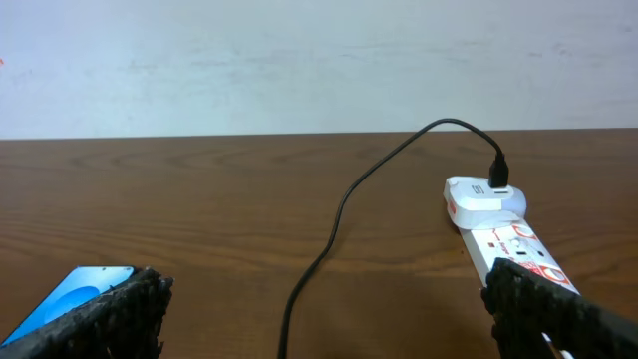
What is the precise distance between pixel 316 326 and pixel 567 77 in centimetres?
57.1

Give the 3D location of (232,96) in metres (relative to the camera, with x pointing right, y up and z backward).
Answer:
(-0.157, 0.154, -0.608)

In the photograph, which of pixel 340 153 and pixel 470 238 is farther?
pixel 340 153

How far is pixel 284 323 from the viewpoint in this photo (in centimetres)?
27.7

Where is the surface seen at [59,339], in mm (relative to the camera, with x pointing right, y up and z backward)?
(-51, -32, -63)

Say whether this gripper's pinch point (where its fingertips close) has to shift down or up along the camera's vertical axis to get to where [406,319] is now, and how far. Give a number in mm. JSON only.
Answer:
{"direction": "down", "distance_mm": 85}

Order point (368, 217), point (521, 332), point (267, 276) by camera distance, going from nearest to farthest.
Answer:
point (521, 332) < point (267, 276) < point (368, 217)

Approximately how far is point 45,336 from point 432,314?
27.6cm

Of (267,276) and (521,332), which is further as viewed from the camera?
(267,276)

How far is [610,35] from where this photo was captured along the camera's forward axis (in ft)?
1.626

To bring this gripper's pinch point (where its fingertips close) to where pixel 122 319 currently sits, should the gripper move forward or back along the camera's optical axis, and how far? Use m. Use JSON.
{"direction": "back", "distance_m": 0.019}

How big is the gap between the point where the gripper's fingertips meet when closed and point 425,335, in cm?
20.9

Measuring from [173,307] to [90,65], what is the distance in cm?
53.9

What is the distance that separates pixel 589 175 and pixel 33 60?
95.9 centimetres

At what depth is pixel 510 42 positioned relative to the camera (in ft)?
1.688

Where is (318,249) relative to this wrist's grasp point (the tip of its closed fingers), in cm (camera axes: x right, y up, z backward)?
(0.3, -4.4, -25.9)

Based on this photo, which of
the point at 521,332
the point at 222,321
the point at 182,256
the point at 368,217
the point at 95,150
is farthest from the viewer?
the point at 95,150

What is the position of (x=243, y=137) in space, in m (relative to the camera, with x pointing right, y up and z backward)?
(-0.143, 0.081, -0.639)

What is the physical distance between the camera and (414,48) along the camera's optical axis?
1.752 feet

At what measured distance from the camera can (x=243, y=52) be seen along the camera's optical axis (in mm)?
565

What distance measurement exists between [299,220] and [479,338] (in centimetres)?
22.3

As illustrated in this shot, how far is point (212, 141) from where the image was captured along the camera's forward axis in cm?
63.0

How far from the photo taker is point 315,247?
0.356 metres

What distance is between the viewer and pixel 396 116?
596mm

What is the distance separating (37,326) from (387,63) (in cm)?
55.9

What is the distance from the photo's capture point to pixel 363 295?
0.978 feet

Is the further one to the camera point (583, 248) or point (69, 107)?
point (69, 107)
